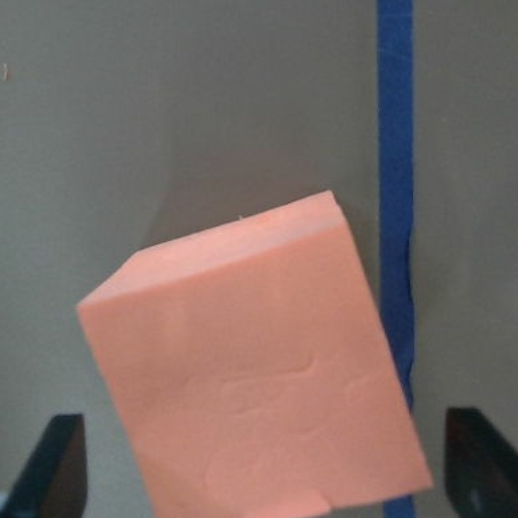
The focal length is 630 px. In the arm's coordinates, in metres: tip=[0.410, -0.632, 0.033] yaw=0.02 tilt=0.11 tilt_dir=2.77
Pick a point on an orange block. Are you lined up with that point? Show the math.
Orange block: pixel (241, 349)
Going straight down, the gripper lands at: (261, 428)
Offset right in the image ≈ -0.003 m
Offset up in the image ≈ 0.029 m
Image right, in the arm's axes = (cos(yaw), sin(yaw)) = (cos(0.02), sin(0.02)) = (1.000, 0.020)
Image up, in the arm's axes = (-sin(yaw), cos(yaw)) = (-0.020, 1.000)
Move = offset right * image right + offset up * image up = -0.003 * (1.000, 0.020) + 0.029 * (-0.020, 1.000) = (-0.004, 0.029) m
Goal = tip + move = (0.410, -0.632) + (-0.004, 0.029) = (0.406, -0.603) m
Distance to move = sqrt((-0.004)^2 + 0.029^2) = 0.029 m
Lined up (within 0.02 m)? 0.029 >= 0.02, so no
